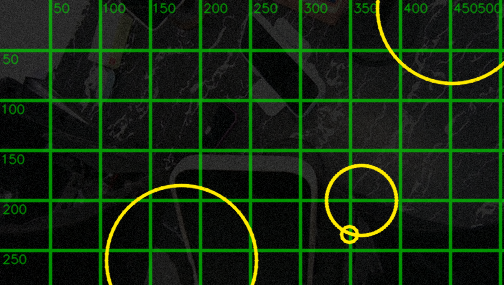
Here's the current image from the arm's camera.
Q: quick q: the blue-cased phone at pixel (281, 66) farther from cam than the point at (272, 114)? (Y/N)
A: N
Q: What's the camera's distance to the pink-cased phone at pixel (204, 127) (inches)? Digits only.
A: 19.0
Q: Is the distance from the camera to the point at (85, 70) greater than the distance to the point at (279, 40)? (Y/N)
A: Y
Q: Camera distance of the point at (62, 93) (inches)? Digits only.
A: 23.7
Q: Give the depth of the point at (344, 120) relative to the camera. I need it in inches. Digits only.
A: 16.4
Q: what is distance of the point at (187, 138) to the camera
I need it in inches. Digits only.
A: 19.5
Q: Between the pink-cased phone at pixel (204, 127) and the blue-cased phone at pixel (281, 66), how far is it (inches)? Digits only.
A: 8.0
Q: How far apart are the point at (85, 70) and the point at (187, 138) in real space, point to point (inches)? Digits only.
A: 12.3
